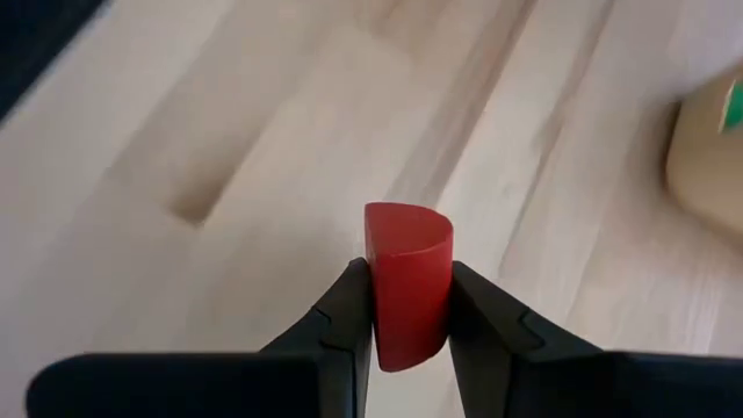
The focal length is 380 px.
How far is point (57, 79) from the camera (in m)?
0.165
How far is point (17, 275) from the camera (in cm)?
15.0
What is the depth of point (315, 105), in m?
0.189
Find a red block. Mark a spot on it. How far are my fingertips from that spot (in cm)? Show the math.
Where the fingertips would meet: at (410, 274), depth ~ 10.9 cm
Red block: at (409, 231), depth ~ 8.6 cm
Ahead = object depth - fingertip depth = 8.6 - 10.9 = -2.3 cm
Right of the fingertips ~ -0.3 cm
Down from the fingertips ~ -1.4 cm
Total distance = sqrt(ahead**2 + right**2 + down**2) = sqrt((-2.3)**2 + (-0.3)**2 + (-1.4)**2) = 2.7 cm
